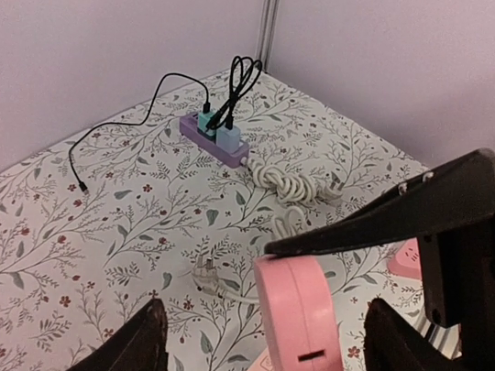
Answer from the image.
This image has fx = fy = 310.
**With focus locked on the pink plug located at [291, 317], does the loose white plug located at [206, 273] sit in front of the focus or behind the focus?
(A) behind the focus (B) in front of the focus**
(A) behind the focus

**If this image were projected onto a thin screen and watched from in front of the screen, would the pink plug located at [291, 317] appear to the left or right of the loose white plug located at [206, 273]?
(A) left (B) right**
(B) right

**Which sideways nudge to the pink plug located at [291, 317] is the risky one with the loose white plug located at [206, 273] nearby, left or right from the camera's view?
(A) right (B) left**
(B) left

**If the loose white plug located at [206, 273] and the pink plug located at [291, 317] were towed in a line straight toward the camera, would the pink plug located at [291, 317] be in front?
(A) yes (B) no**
(A) yes

